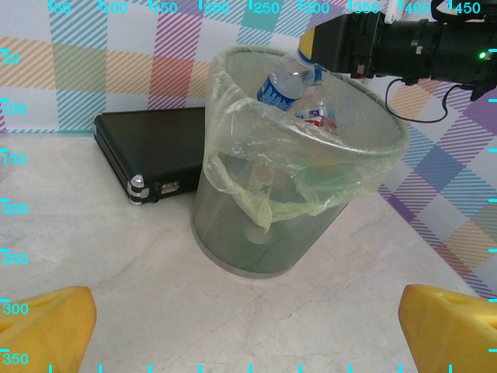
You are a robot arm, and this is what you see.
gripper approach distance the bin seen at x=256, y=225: 27cm
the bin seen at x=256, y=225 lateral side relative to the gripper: right
